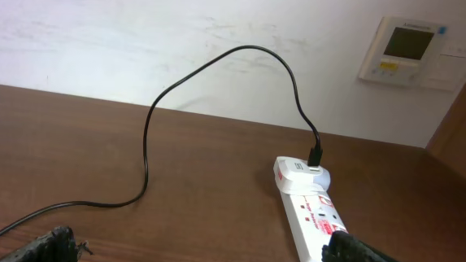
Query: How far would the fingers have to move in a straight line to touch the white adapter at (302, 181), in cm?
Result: From the fingertips, the distance to the white adapter comes to 29.5 cm.
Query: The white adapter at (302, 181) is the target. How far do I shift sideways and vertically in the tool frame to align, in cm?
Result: The in-plane displacement from the gripper axis to the white adapter at (302, 181) amounts to 13.2 cm to the right and 12.2 cm down.
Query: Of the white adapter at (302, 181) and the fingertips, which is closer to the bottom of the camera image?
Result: The fingertips are closer to the bottom edge than the white adapter at (302, 181).
